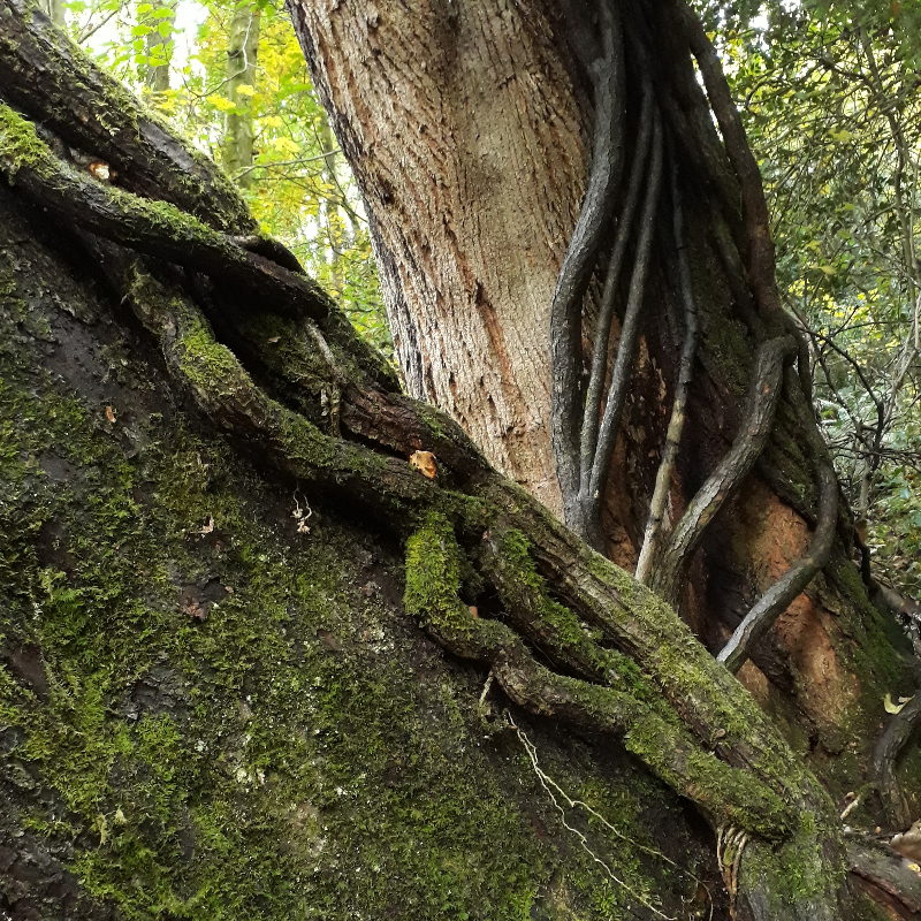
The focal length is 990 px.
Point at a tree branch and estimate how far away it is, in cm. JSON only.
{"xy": [578, 692], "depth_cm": 119.6}
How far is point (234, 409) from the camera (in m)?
1.138
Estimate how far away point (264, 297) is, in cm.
126.1
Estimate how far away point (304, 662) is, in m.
1.092
